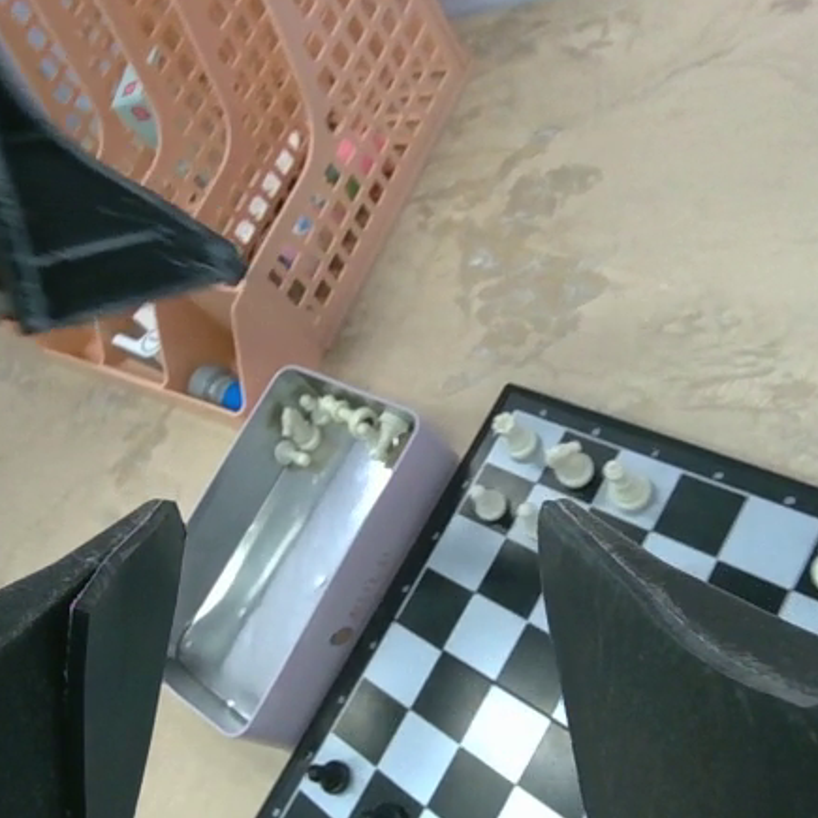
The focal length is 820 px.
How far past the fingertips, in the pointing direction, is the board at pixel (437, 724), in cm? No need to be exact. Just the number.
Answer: 5
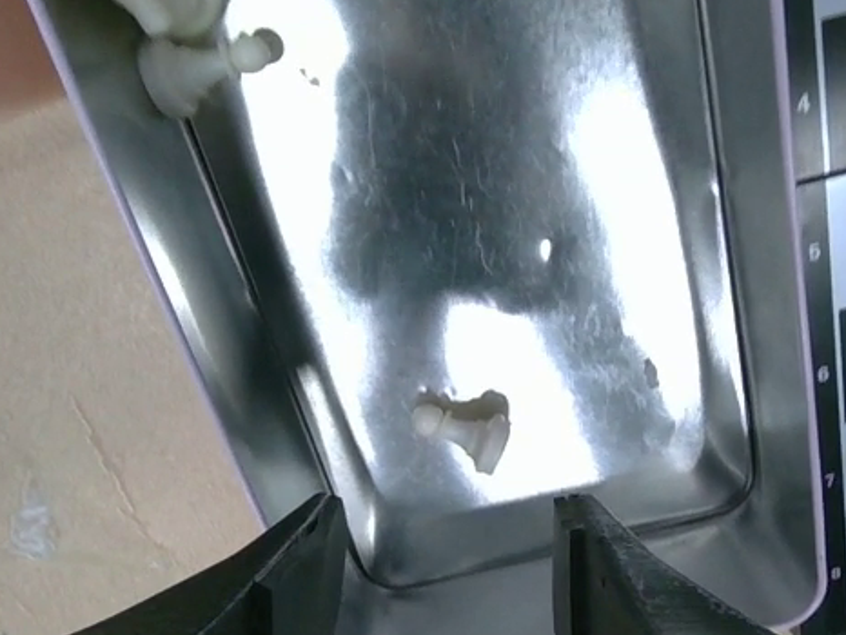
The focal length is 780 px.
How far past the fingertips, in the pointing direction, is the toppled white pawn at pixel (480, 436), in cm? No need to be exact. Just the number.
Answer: 4
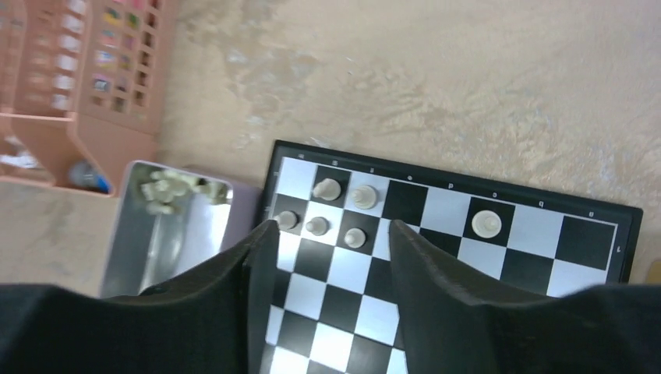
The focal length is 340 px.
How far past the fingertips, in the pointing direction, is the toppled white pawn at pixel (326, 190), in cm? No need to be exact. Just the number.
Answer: 9
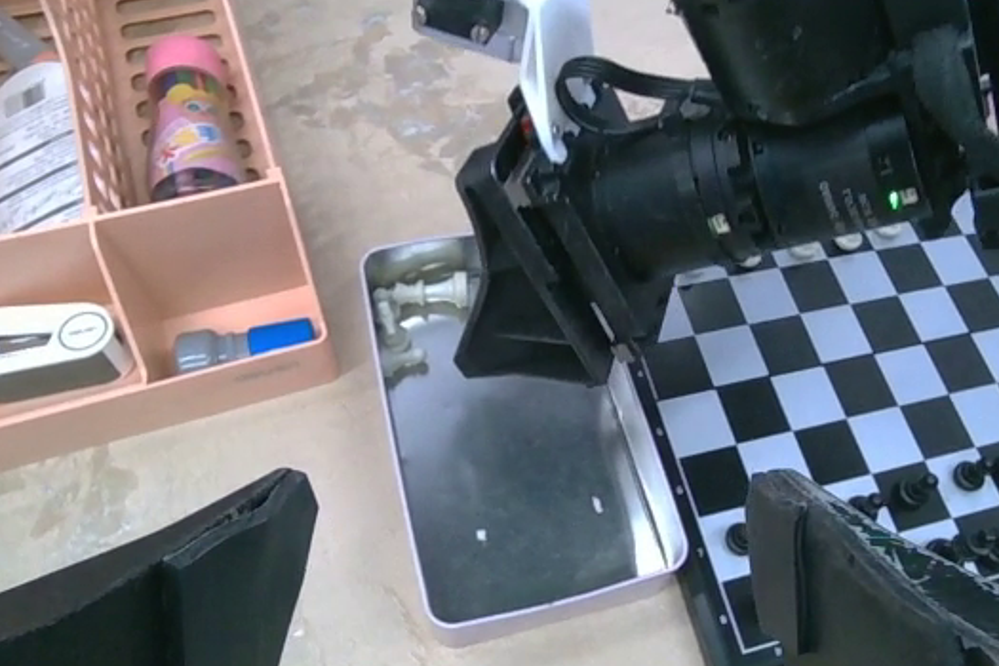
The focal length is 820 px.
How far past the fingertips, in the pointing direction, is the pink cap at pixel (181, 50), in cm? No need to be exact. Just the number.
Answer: 36
